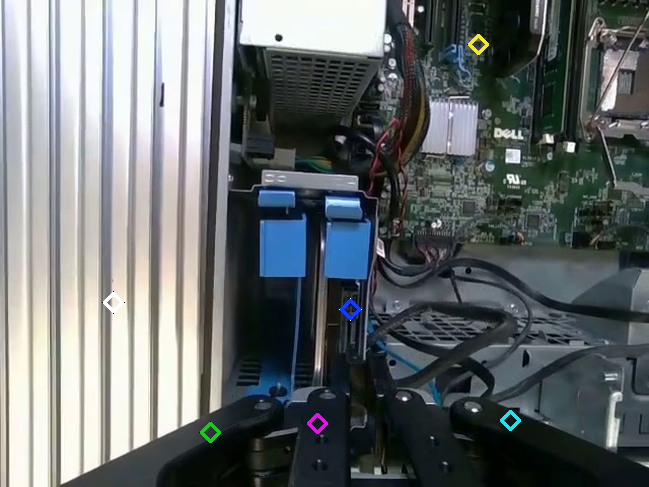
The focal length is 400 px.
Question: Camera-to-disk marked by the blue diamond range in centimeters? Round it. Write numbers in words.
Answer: nineteen centimetres

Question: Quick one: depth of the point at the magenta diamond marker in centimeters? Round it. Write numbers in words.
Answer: nine centimetres

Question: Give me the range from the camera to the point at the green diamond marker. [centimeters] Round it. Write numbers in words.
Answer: nine centimetres

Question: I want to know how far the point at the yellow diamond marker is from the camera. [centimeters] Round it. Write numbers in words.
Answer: thirty-two centimetres

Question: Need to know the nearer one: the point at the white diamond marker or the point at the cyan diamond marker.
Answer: the point at the cyan diamond marker

